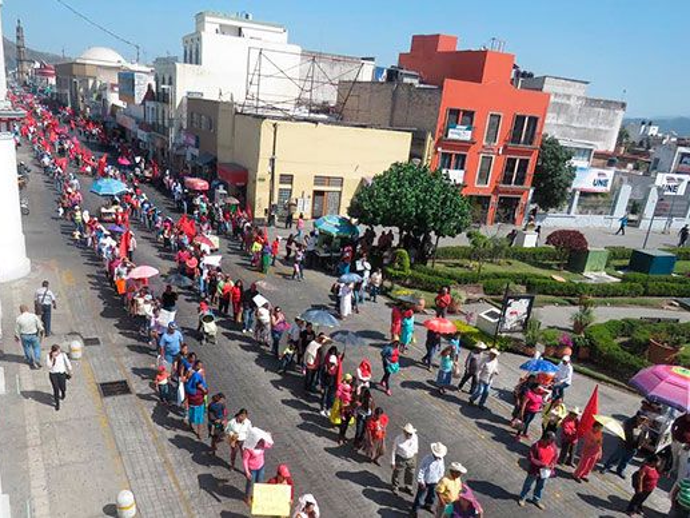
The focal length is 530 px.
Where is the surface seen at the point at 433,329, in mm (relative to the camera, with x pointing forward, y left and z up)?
(15230, -2529, -2010)

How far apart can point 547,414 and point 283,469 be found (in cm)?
696

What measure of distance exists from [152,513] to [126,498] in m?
1.02

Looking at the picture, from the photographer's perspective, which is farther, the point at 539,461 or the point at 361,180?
the point at 361,180

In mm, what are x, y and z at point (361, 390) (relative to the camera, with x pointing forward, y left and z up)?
(11899, -360, -2948)

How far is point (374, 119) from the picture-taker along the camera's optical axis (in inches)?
1689

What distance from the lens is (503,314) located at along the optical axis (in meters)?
18.0

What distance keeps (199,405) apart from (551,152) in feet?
123

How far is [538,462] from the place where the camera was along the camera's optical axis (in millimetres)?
10145

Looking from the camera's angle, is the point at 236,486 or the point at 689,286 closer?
the point at 236,486

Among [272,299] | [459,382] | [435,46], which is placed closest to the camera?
[459,382]

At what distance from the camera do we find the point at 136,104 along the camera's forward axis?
5663 cm

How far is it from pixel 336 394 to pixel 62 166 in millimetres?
33160

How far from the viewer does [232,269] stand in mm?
23619

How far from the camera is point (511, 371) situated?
1673 centimetres

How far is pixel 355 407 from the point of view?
11625 mm

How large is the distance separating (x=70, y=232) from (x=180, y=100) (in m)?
22.6

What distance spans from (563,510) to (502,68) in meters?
34.0

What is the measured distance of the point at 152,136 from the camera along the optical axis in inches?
2018

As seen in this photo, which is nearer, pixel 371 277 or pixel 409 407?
pixel 409 407

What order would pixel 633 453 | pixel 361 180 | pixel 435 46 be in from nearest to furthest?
1. pixel 633 453
2. pixel 361 180
3. pixel 435 46

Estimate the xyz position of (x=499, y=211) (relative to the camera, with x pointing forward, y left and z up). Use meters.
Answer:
(41.11, -11.99, 3.67)

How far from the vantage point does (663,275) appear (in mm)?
28865
